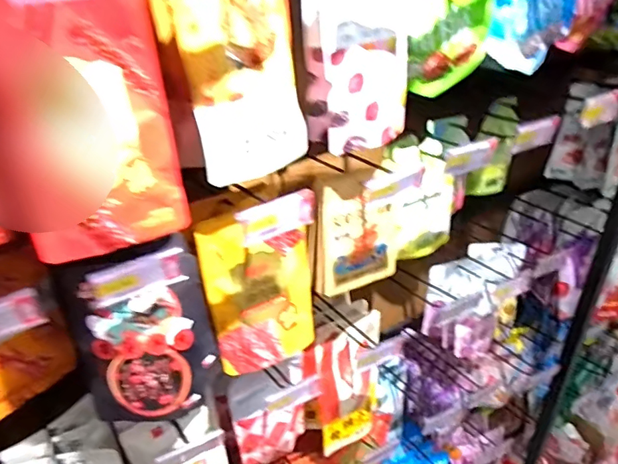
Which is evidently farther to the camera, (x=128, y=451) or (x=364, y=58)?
(x=128, y=451)

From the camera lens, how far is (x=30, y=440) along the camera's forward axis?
2.280 feet

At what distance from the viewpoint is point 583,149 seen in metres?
1.27

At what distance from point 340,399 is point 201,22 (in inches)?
27.31

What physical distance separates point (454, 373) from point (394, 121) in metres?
0.79

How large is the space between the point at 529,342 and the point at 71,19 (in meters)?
1.44

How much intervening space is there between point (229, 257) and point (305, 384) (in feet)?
0.84

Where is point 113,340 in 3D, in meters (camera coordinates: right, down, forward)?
(-0.245, 0.135, 0.583)

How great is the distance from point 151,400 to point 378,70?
52.1cm

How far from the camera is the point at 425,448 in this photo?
4.709 ft

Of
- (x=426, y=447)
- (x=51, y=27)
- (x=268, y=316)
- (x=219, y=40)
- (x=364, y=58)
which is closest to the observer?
(x=51, y=27)

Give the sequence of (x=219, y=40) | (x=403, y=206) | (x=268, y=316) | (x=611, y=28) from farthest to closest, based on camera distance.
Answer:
1. (x=611, y=28)
2. (x=403, y=206)
3. (x=268, y=316)
4. (x=219, y=40)

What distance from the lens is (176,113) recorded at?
0.63 metres

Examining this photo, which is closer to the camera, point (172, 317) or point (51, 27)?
point (51, 27)

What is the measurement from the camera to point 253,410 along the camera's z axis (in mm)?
858

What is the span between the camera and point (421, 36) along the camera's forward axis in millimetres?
747

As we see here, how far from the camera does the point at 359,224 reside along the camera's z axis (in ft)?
2.62

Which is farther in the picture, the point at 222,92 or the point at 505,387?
the point at 505,387

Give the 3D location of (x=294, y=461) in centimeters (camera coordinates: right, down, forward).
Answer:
(-3.3, 49.2, 101.0)

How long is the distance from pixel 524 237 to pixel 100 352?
1.13 meters

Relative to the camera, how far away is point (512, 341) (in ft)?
4.63

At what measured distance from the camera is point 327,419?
3.094 ft

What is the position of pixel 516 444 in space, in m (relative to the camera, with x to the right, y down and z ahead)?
(0.749, 0.780, 1.811)
